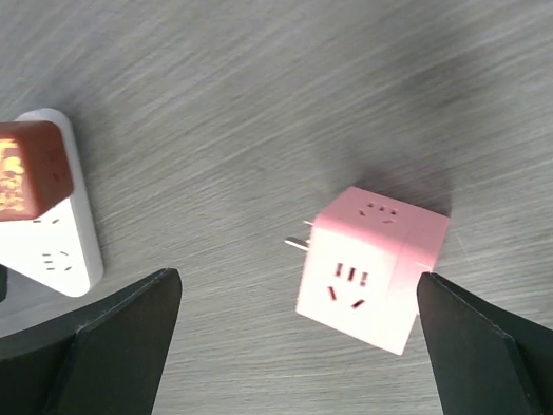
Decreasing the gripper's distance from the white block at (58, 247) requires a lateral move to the left.
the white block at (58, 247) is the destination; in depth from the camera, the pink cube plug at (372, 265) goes farther
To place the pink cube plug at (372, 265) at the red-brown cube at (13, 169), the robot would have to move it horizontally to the left in the image.
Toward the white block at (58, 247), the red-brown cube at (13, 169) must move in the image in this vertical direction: down.
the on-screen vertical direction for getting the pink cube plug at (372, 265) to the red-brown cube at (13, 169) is up
